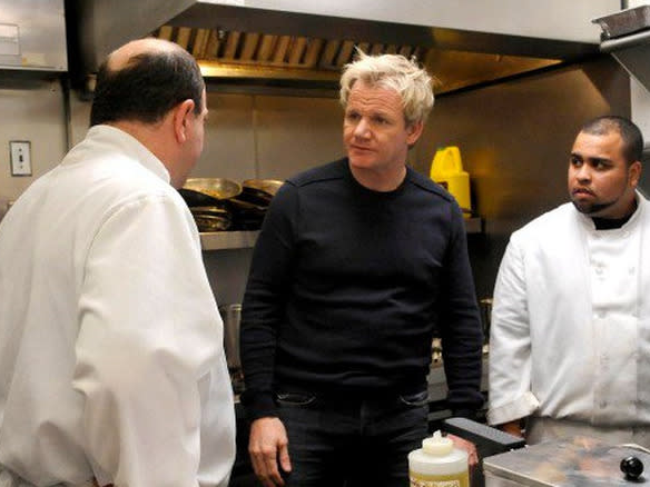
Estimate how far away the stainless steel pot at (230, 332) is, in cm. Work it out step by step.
Edge pixels: (231, 303), (230, 369)
Actual span ≈ 22.5 cm
Apparent span = √((231 − 230)² + (369 − 303)²) = 66 px
Focal length ≈ 780 px
Depth = focal length × actual span / apparent span = 780 × 22.5 / 66 = 265.9 cm
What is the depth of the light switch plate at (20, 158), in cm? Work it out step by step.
Edge pixels: (19, 140), (21, 177)
Actual span ≈ 13.0 cm
Apparent span = √((21 − 19)² + (177 − 140)²) = 37 px
Depth = focal length × actual span / apparent span = 780 × 13.0 / 37 = 274.1 cm
